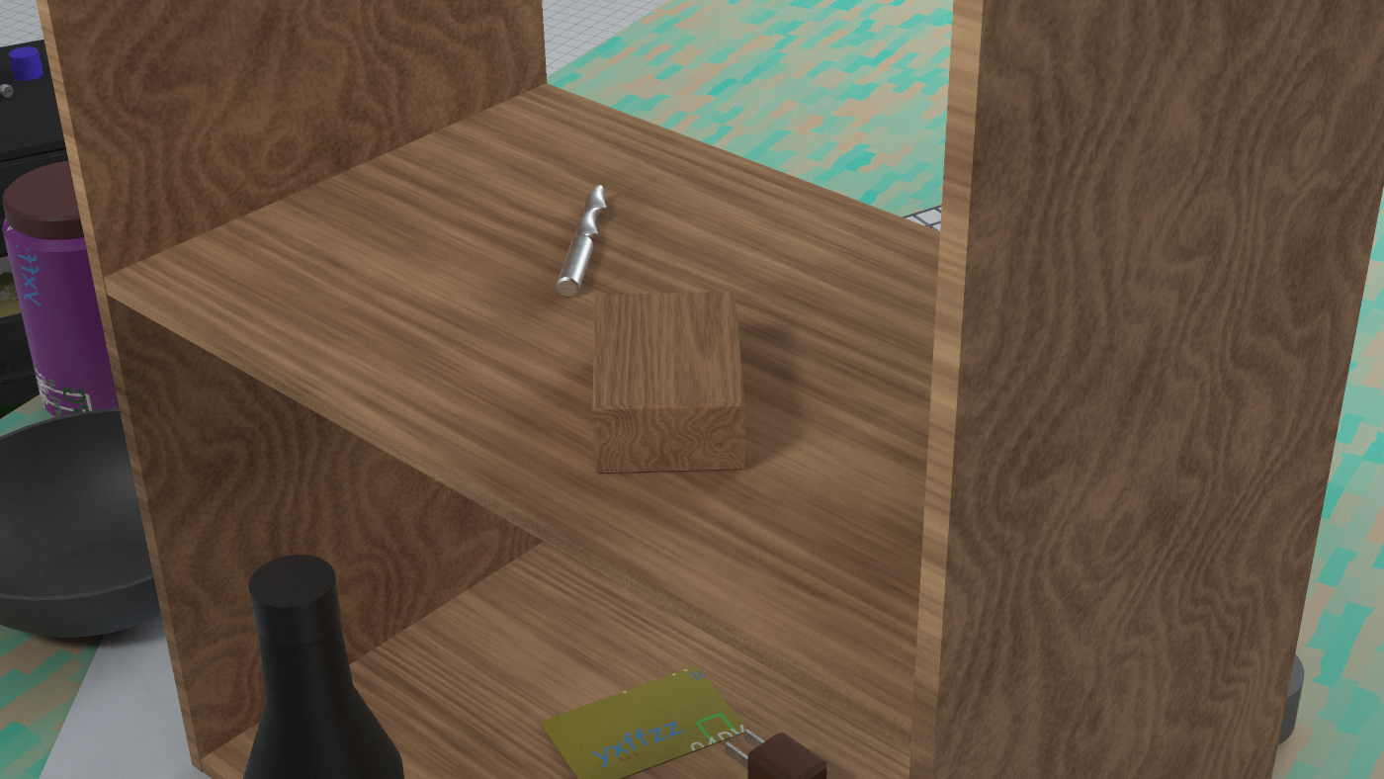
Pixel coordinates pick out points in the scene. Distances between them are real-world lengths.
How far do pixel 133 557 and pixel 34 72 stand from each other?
4.646 ft

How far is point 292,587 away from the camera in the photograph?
0.70 metres

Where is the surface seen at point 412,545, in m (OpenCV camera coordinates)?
(-0.141, 0.079, 1.009)

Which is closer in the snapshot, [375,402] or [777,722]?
[375,402]

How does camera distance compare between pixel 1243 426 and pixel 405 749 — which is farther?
pixel 405 749

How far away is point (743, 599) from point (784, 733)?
1.018ft

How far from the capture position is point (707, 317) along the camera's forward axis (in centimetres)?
71.7

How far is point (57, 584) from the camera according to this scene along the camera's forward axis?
1.07 meters

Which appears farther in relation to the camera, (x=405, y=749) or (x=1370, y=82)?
(x=405, y=749)

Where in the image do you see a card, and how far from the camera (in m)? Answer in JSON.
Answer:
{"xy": [644, 727], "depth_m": 0.961}

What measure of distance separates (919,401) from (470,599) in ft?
1.30

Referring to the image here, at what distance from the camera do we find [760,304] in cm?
78.0

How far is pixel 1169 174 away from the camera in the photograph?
55.4 centimetres

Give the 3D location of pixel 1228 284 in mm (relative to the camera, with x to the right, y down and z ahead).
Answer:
(164, -32, 612)

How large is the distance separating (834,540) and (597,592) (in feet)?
1.36

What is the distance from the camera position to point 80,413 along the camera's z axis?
111.5cm

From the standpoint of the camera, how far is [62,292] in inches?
45.30

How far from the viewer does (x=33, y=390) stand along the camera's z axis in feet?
7.15
